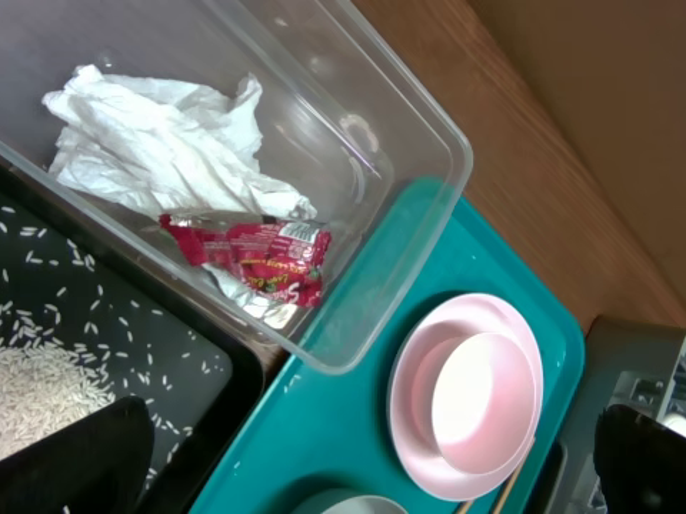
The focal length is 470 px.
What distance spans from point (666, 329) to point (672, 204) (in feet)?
0.49

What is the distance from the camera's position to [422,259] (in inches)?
11.52

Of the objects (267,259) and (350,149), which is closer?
(267,259)

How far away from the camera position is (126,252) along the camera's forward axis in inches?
11.93

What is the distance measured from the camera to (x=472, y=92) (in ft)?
1.51

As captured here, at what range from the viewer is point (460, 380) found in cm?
43.0

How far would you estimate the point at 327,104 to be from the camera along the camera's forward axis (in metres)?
0.37

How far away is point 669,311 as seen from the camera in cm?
61.7

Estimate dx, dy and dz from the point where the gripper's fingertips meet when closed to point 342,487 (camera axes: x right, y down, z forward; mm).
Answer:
(-6, 152, 279)

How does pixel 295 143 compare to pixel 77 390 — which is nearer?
pixel 77 390

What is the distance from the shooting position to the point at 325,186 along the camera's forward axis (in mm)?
375

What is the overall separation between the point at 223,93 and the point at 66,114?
0.341 ft

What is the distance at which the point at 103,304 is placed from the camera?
301 mm

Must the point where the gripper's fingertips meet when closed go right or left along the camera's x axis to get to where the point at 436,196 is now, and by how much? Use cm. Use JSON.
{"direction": "right", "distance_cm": 5.8}

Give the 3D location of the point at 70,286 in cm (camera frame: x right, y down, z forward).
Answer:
(-16.5, 1.8, 29.4)

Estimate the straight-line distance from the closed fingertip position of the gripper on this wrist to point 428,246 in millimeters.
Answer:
211

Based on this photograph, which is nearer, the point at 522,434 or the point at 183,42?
the point at 183,42

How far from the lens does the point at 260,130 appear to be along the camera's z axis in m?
0.35

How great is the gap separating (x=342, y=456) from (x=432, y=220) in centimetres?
20.7

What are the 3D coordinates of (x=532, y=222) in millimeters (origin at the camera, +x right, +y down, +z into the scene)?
(207, -38, 492)

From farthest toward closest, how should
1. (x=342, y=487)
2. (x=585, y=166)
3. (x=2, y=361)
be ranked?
(x=585, y=166), (x=342, y=487), (x=2, y=361)

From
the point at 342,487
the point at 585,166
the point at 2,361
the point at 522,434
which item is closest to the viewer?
the point at 2,361

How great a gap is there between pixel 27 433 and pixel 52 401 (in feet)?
0.07

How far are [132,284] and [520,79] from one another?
43.3 cm

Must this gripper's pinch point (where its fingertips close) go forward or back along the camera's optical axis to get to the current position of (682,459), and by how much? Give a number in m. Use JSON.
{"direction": "back", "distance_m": 0.028}

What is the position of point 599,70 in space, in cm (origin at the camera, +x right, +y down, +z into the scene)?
(25.3, -18.4, 43.8)

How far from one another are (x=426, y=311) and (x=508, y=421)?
0.449 ft
